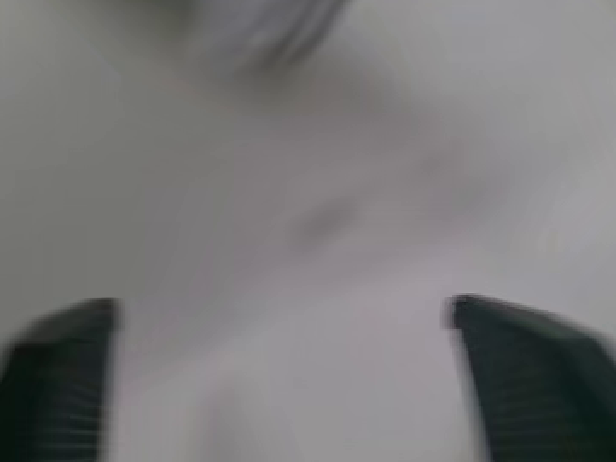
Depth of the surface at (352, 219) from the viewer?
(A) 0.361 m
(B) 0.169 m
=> (B)
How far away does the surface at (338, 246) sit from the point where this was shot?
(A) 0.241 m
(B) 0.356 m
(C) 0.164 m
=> (C)
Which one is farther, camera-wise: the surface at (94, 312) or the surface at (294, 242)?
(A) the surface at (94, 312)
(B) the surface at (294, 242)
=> (B)
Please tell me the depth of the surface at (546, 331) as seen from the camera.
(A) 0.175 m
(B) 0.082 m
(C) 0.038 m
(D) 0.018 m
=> (B)
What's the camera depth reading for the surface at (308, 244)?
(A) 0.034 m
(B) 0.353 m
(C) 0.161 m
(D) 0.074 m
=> (C)
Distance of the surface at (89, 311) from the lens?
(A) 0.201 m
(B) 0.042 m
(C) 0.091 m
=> (C)
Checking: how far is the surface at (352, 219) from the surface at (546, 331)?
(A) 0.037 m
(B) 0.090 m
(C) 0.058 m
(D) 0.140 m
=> (B)
